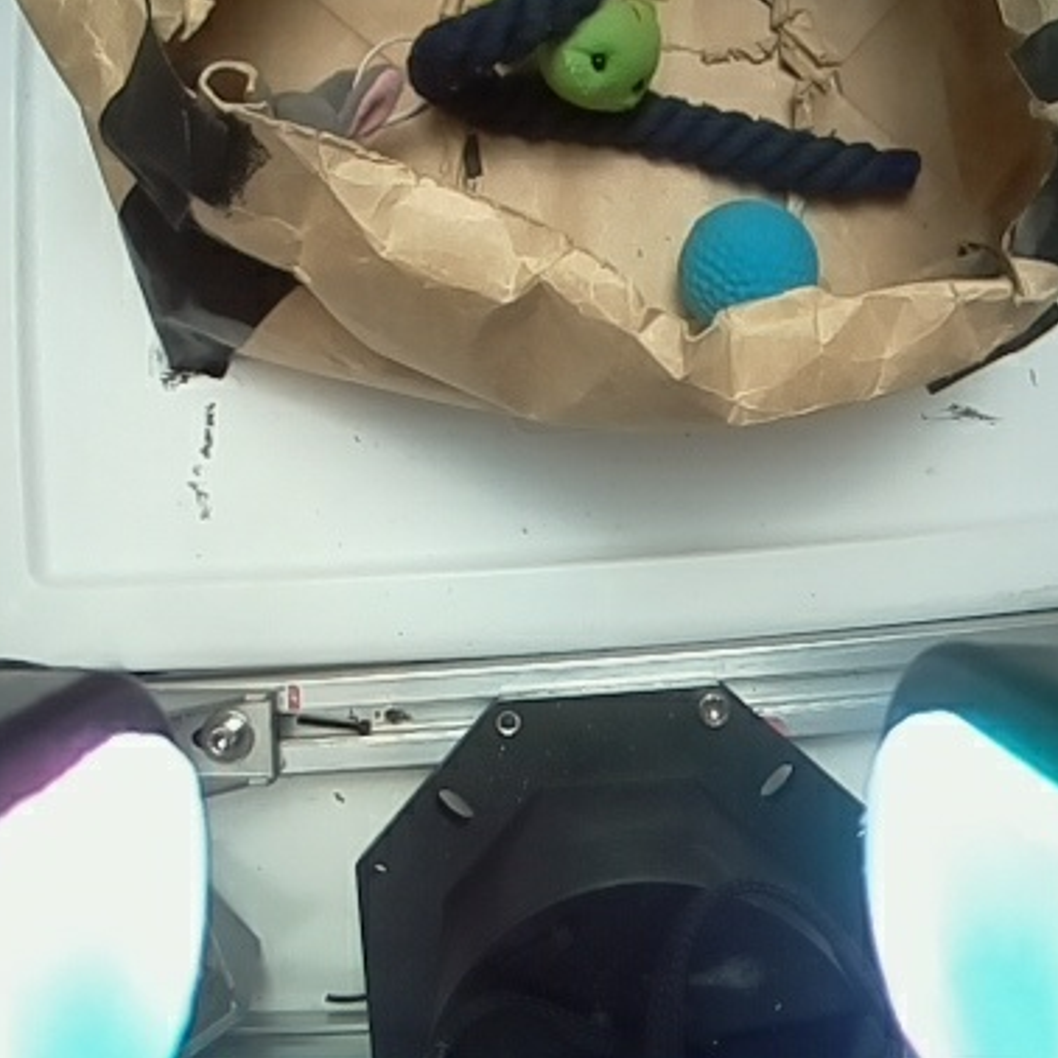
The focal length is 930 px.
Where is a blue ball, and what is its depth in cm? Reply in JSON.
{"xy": [745, 264], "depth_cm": 27.7}
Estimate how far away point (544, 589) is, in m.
0.31
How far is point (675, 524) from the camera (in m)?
0.31
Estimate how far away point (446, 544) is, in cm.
31.3
